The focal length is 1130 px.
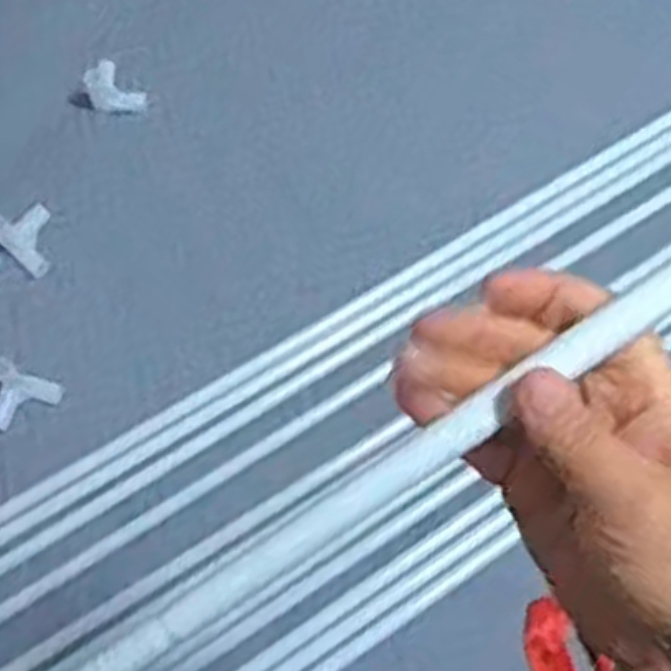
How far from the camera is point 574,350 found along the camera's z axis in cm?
38.2

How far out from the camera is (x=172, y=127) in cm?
109.7

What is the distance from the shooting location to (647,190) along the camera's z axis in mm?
1102

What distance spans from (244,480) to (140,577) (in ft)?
0.39

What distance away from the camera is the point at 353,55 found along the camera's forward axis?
1180 mm

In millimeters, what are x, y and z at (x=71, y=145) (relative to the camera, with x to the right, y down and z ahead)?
(-256, -183, 1073)

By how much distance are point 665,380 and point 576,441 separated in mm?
36

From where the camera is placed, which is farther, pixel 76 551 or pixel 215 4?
pixel 215 4

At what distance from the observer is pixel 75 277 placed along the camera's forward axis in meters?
1.04

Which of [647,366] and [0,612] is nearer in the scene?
[647,366]

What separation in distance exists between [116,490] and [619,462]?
0.67 m

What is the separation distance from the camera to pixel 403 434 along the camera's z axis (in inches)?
39.25

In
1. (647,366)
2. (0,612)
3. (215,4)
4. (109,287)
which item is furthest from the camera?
(215,4)

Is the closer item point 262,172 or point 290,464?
point 290,464

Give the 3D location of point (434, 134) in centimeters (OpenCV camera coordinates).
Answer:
(10.0, -20.6, 115.9)

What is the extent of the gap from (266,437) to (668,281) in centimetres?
40.0

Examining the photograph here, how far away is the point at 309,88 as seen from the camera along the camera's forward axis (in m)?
1.16

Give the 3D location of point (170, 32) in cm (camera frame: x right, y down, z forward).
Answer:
(-17.1, -31.4, 114.8)

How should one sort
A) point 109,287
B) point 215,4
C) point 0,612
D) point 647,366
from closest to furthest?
point 647,366, point 0,612, point 109,287, point 215,4

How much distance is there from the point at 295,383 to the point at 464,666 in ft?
0.90

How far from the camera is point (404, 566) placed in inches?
37.79

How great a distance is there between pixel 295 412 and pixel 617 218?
35.9cm

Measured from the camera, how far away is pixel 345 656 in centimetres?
93.2
